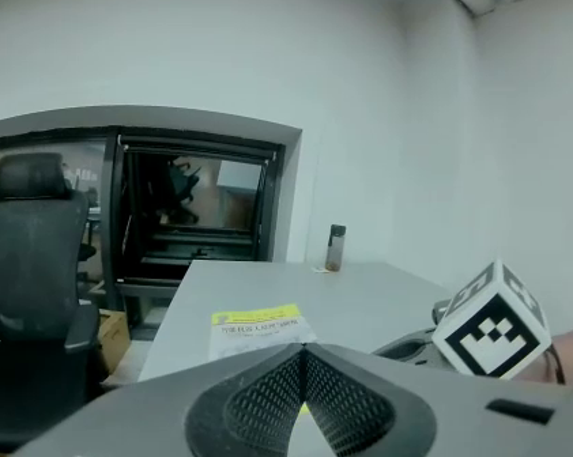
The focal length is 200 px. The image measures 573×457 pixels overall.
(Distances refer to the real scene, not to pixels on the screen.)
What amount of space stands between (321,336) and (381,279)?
52.5 cm

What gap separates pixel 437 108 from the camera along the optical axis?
82.8 cm

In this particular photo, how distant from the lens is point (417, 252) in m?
0.905

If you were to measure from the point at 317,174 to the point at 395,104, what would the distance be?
2.229 ft

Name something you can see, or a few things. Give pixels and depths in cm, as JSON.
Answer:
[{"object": "book", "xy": [255, 327], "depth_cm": 38.2}]

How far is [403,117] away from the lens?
103.6 cm

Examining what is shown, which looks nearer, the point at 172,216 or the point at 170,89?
the point at 170,89

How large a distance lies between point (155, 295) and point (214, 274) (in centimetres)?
69.3

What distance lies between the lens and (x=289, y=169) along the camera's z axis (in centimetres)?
103.0

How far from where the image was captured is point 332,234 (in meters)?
0.855

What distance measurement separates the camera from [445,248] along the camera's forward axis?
2.492 ft

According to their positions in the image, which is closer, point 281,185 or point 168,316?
point 168,316

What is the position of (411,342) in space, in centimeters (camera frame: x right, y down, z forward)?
(14.1, 12.8, 18.8)

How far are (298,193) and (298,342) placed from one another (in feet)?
2.240

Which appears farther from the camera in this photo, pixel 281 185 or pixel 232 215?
pixel 232 215

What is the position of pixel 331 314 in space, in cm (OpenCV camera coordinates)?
(10.7, 20.8, 46.0)

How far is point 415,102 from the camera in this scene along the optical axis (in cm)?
96.5

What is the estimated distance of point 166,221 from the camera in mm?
1543
